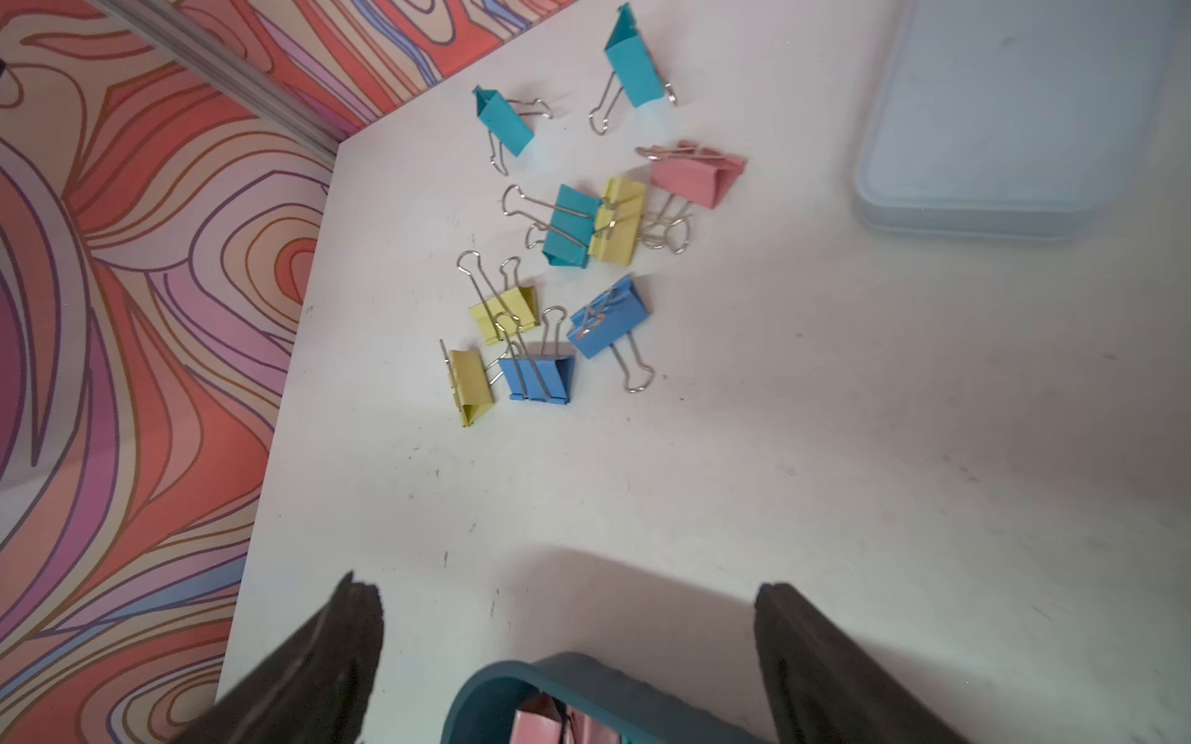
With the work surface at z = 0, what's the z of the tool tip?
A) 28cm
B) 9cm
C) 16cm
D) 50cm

C

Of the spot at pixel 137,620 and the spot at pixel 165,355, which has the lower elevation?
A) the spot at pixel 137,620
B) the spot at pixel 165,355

A

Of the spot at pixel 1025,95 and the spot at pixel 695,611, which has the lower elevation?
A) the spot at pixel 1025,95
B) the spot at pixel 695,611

B

